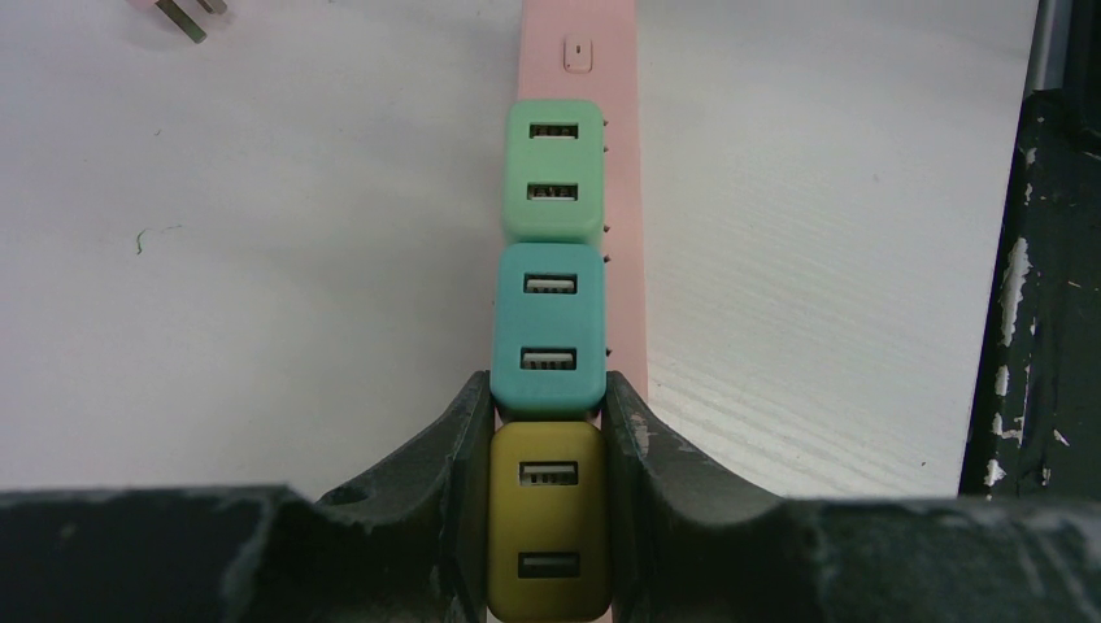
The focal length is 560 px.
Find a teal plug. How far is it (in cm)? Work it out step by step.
Pixel: (548, 370)
Edges: (548, 243), (548, 418)
Apparent span = 418 - 243 = 175 px
Real span: about 4.1 cm
Distance from the camera = focal length * real span / apparent span = 560 * 4.1 / 175 = 13.1 cm
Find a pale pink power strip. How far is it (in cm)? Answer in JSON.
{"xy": [579, 39], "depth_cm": 21.0}
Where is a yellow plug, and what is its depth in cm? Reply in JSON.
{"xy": [548, 565], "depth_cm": 11.2}
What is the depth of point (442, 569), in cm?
6.2
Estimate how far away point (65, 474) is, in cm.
18.3
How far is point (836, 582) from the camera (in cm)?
3.2
